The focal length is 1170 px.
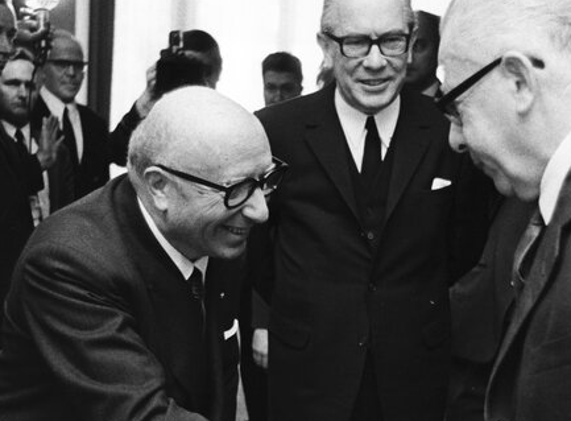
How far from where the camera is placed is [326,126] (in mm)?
2788

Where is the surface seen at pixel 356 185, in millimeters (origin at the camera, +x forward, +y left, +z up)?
(2762, -168, 59)

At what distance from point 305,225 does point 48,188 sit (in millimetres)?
2055

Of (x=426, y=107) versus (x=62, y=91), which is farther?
(x=62, y=91)

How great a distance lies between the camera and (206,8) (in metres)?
8.47

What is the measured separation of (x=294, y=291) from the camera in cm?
275

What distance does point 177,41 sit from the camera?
4.91m

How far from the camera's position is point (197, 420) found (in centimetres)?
194

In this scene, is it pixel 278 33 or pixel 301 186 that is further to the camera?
pixel 278 33

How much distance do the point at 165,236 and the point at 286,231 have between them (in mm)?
762

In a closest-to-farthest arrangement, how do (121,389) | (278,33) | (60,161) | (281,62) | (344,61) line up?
(121,389), (344,61), (60,161), (281,62), (278,33)

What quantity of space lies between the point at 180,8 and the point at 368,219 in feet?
19.5

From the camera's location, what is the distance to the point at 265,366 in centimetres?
295

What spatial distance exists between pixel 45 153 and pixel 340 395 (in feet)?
6.29

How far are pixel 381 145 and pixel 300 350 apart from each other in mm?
525

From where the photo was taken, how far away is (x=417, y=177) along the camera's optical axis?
2.76m

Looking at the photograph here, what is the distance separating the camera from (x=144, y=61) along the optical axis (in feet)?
27.3

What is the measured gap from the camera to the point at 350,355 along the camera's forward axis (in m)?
2.72

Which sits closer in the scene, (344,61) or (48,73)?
(344,61)

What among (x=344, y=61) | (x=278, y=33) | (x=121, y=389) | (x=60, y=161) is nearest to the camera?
(x=121, y=389)

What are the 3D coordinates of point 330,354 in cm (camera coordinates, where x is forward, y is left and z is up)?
(273, -10, -34)

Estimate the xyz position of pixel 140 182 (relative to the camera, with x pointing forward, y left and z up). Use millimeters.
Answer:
(2034, 250, 47)

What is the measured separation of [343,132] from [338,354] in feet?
1.73
